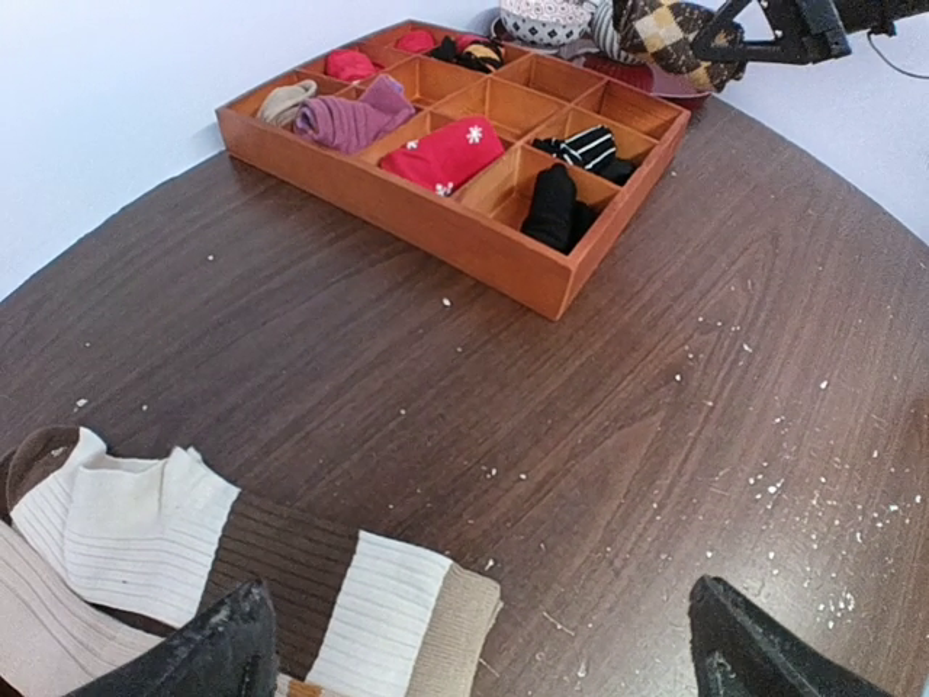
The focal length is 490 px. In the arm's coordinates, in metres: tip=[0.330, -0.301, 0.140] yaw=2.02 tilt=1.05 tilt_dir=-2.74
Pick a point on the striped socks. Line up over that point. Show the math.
Striped socks: at (174, 559)
Where the gripper would land: (464, 637)
Error right in the image ~ -0.144 m
Error up in the image ~ 0.021 m
Image right, in the arm's axes = (cos(yaw), sin(yaw)) = (cos(2.02), sin(2.02)) = (-0.434, 0.901)
Image up, in the arm's axes = (-sin(yaw), cos(yaw)) = (-0.901, -0.434)
Move = error right * image right + error up * image up = -0.144 * (-0.434, 0.901) + 0.021 * (-0.901, -0.434) = (0.044, -0.139) m
New position = tip + move = (0.330, -0.301) + (0.044, -0.139) = (0.374, -0.440) m
Length of the move = sqrt(0.044**2 + (-0.139)**2) = 0.146 m
Lined up already (within 0.02 m)? 0.146 >= 0.02, so no
